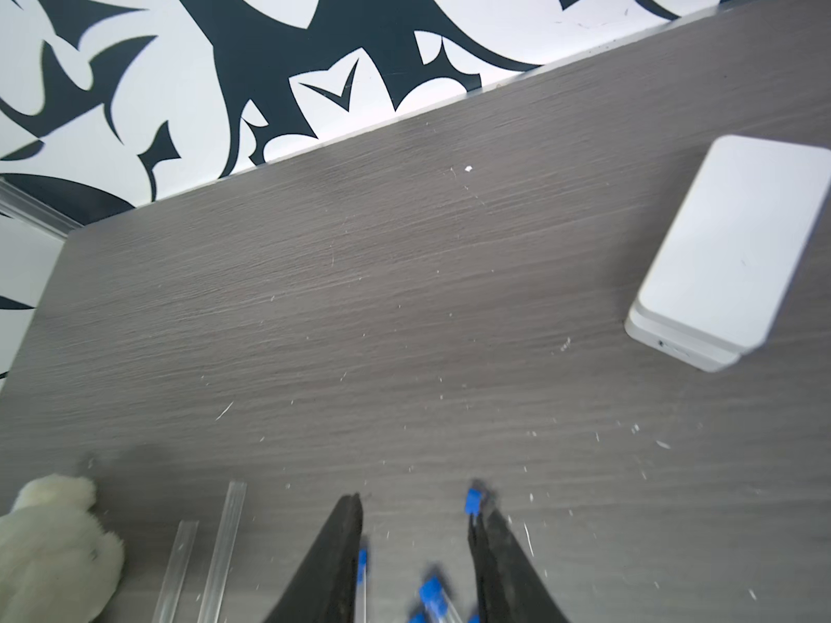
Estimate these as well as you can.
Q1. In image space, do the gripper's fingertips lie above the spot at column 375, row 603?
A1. yes

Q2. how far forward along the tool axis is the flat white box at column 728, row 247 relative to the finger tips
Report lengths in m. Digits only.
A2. 0.154

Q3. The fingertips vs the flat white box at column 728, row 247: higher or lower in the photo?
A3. lower

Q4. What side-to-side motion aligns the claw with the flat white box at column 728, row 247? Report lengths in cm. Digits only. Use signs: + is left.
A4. -18.9

